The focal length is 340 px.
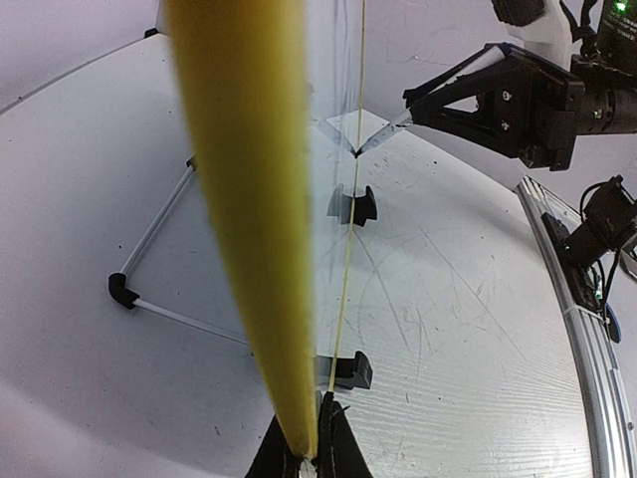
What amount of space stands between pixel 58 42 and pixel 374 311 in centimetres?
48.2

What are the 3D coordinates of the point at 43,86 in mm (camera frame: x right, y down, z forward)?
(-306, -168, 279)

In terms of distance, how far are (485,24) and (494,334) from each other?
1.357 feet

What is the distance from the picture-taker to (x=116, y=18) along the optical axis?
0.386m

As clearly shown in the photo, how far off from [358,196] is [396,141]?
163 mm

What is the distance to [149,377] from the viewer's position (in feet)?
0.535

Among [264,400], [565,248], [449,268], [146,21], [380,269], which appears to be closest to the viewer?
[264,400]

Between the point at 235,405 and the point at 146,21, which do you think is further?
the point at 146,21

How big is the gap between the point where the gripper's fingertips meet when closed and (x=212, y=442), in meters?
0.100

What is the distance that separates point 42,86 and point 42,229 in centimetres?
22.3

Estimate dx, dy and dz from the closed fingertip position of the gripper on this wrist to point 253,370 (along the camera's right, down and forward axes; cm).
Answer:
(-3.4, 3.1, 9.5)

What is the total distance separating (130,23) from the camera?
422mm

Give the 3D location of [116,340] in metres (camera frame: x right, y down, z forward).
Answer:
(-0.112, 0.062, 0.168)

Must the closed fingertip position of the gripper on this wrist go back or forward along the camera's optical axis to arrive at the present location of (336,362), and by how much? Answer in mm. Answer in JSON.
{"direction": "forward", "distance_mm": 101}

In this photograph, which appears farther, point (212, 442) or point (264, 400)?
point (264, 400)

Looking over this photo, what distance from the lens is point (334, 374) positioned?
0.626ft

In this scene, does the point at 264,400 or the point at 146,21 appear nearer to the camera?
the point at 264,400

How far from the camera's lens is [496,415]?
0.726ft

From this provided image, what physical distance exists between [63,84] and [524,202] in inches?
27.45

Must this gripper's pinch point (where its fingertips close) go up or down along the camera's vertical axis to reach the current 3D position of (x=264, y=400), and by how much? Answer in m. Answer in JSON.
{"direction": "down", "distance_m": 0.046}

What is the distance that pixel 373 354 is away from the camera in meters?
0.226

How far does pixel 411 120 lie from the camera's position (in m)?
0.212

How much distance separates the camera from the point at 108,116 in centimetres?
28.3

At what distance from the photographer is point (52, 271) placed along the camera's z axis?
17.4 cm

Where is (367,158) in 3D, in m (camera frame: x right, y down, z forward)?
(0.068, -0.087, 0.391)

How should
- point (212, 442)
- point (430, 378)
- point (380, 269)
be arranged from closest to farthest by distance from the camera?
point (212, 442) → point (430, 378) → point (380, 269)

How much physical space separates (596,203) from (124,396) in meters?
0.571
